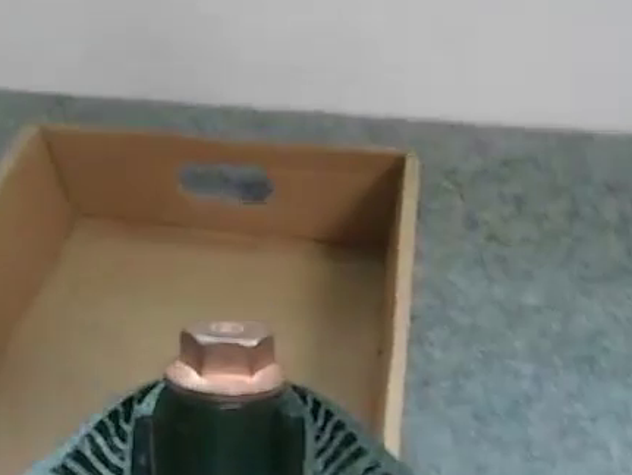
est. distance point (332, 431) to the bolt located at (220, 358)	22 mm
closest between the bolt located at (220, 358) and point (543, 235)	The bolt located at (220, 358)
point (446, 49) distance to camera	371 mm
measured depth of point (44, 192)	324 mm
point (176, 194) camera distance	342 mm
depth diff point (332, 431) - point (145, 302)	-220 mm
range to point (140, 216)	357 mm
